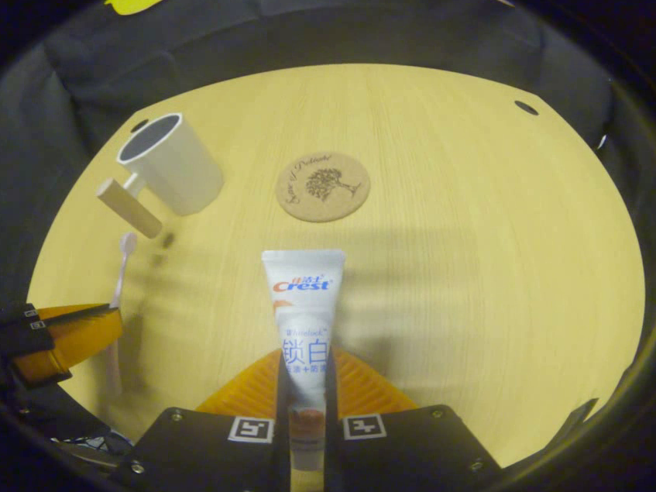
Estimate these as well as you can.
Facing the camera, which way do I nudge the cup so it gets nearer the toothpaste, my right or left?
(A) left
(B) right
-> (A) left
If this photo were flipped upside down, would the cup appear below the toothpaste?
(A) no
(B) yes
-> (B) yes
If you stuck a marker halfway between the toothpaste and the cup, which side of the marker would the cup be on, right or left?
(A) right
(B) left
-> (B) left
